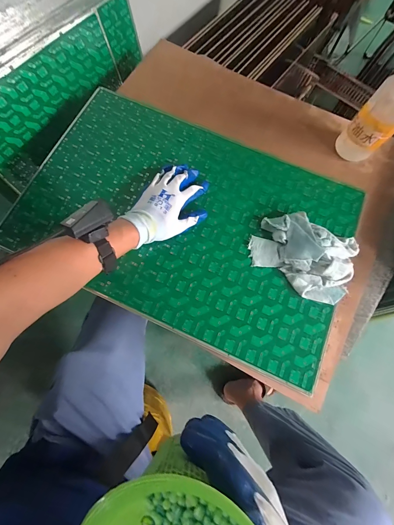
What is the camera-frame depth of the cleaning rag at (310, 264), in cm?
44.2
